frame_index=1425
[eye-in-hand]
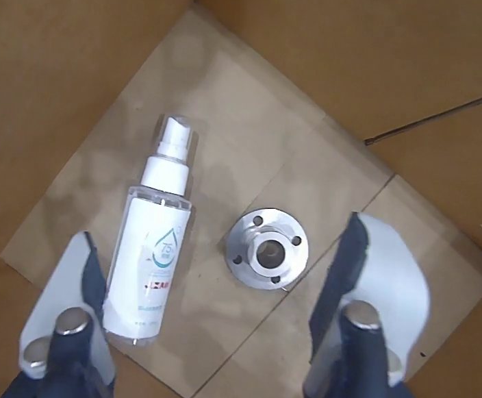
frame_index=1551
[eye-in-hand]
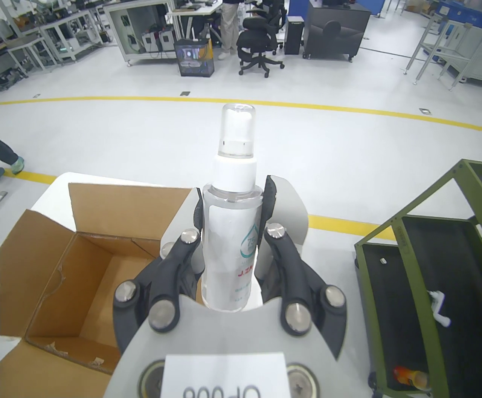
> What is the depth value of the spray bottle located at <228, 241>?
11.3 centimetres
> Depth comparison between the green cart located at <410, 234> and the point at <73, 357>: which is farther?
the green cart located at <410, 234>
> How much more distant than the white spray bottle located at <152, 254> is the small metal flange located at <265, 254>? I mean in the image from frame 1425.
3.8 centimetres
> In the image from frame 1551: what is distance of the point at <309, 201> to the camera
130.2 centimetres
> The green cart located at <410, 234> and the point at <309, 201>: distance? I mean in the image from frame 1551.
65.9 centimetres
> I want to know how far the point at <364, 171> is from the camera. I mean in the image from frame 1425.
23.1 centimetres
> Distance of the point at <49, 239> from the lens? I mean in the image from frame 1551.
36.4 centimetres
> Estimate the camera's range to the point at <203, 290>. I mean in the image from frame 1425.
22.5 centimetres
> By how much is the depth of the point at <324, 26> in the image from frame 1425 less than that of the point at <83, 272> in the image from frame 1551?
28.9 centimetres
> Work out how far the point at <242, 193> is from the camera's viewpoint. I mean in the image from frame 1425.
22.5 centimetres
